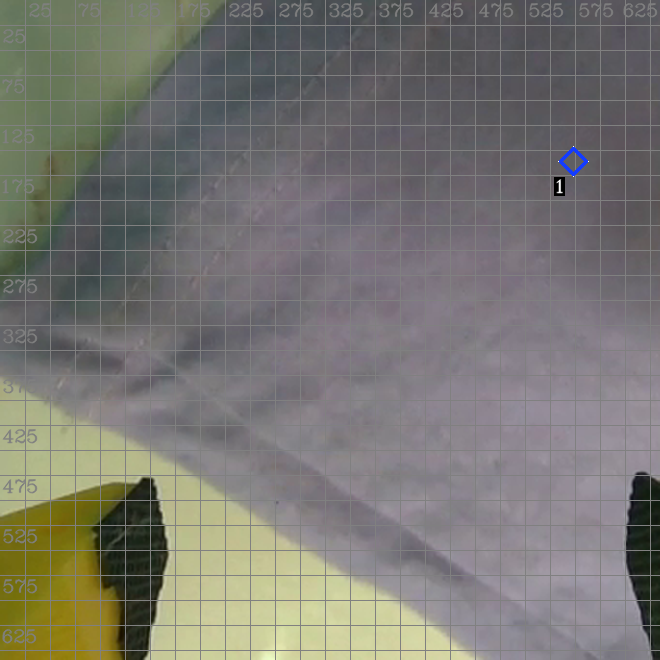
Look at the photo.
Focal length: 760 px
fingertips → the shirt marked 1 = 0.053 metres
